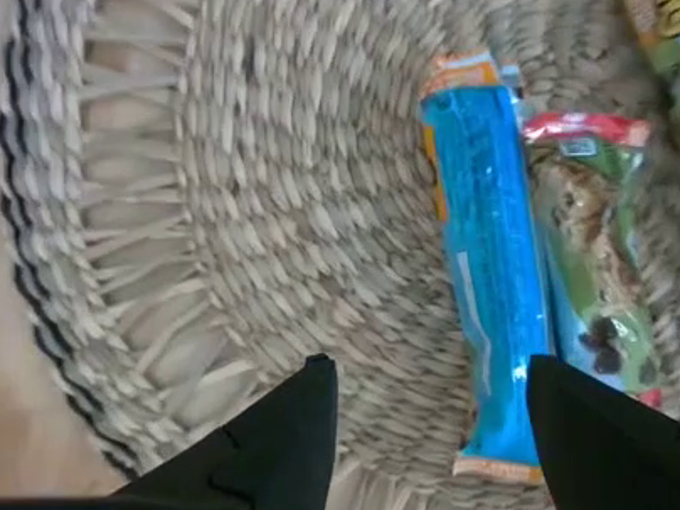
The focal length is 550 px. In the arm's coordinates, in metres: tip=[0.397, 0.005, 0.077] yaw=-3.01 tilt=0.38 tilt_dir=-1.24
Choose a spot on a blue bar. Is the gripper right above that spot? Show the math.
Blue bar: at (495, 318)
Spot straight below the gripper: (440, 347)
Error right in the image ≈ 0.016 m
Error up in the image ≈ 0.011 m
Image right, in the arm's axes = (cos(yaw), sin(yaw)) = (cos(-3.01), sin(-3.01)) = (-0.991, -0.131)
Image up, in the arm's axes = (-sin(yaw), cos(yaw)) = (0.131, -0.991)
Move = error right × image right + error up × image up = 0.016 × (-0.991, -0.131) + 0.011 × (0.131, -0.991) = (-0.014, -0.013) m
Goal = tip + move = (0.397, 0.005) + (-0.014, -0.013) = (0.383, -0.008) m
Distance to move = √((-0.014)² + (-0.013)²) = 0.019 m
Lined up (within 0.02 m)? 0.019 < 0.02, so yes
